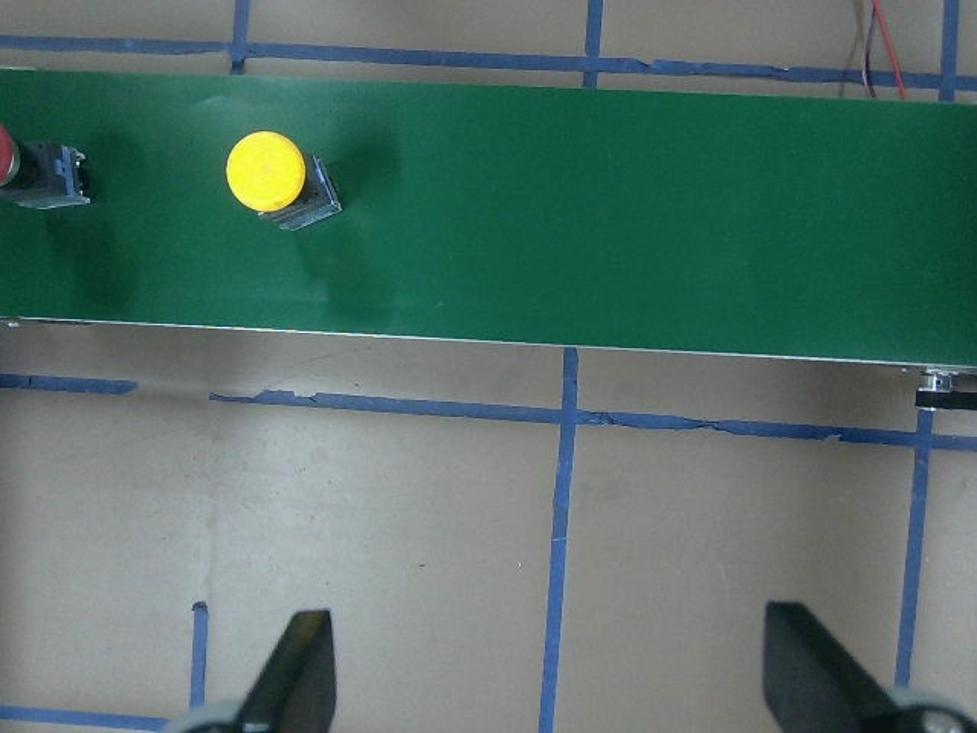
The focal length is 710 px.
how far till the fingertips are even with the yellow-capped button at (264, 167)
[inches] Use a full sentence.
The approach-axis offset between the TCP and the yellow-capped button at (264, 167) is 8.1 inches.
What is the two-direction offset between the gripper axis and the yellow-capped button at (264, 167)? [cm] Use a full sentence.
The sideways and vertical offset from the gripper's axis to the yellow-capped button at (264, 167) is 12.5 centimetres left and 13.9 centimetres up.
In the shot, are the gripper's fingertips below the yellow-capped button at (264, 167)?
Yes.
